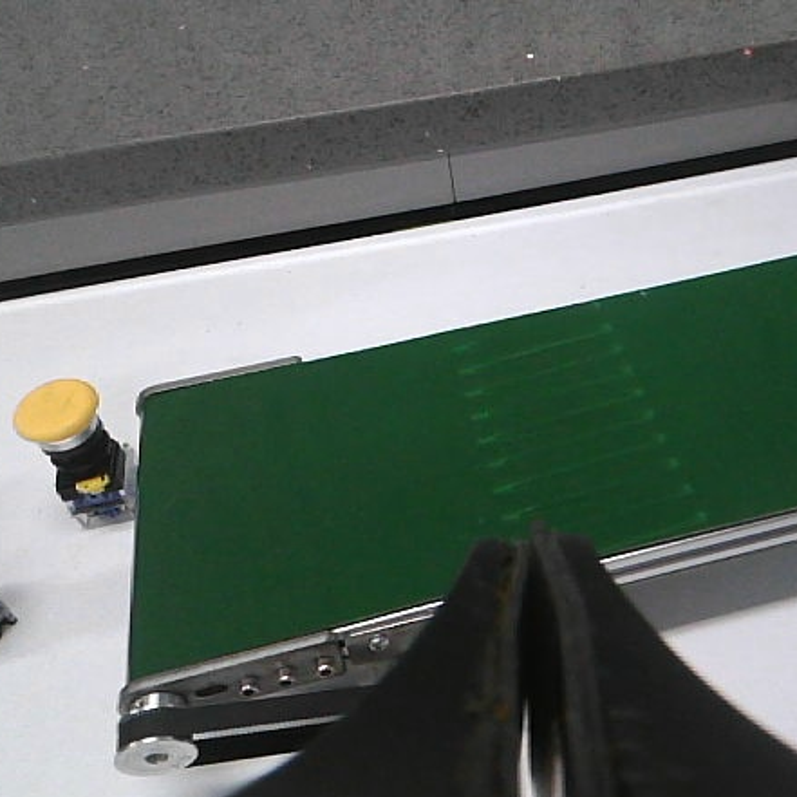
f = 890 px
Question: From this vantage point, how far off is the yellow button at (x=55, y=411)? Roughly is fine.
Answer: ~0.42 metres.

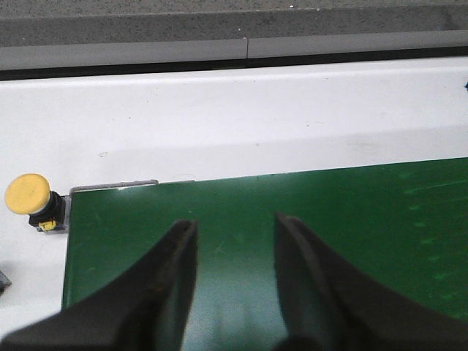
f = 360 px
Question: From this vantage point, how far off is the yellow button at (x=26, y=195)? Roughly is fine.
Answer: ~0.32 metres.

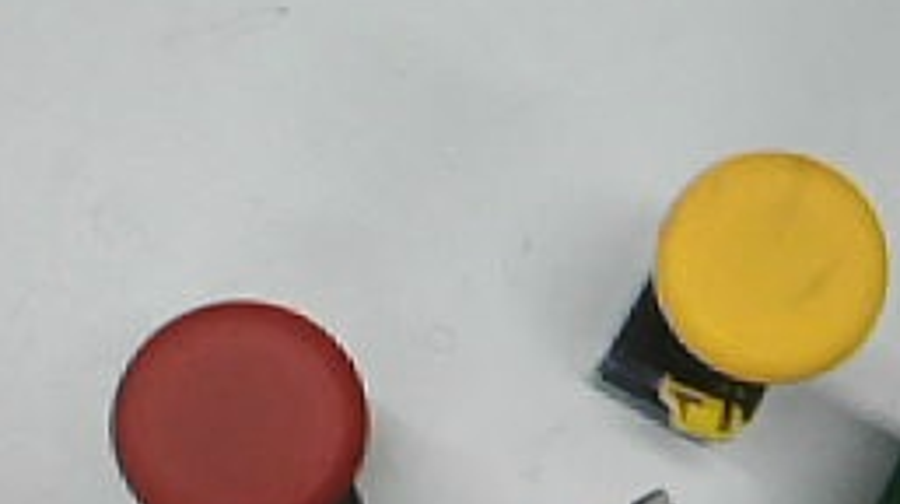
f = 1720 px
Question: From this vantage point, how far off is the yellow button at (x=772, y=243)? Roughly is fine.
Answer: ~0.28 metres.

